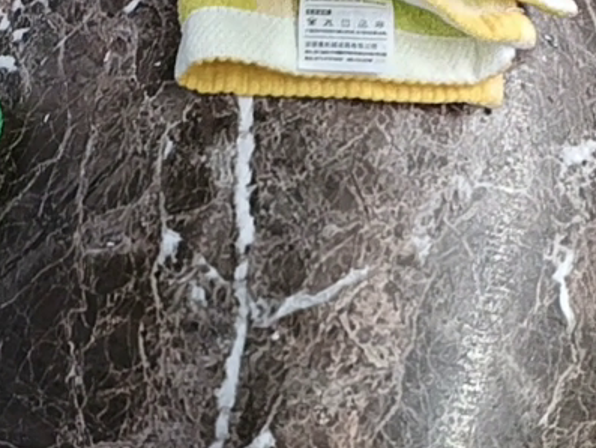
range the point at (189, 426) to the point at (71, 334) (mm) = 51
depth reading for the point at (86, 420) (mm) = 153
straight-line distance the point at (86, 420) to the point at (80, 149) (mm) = 94
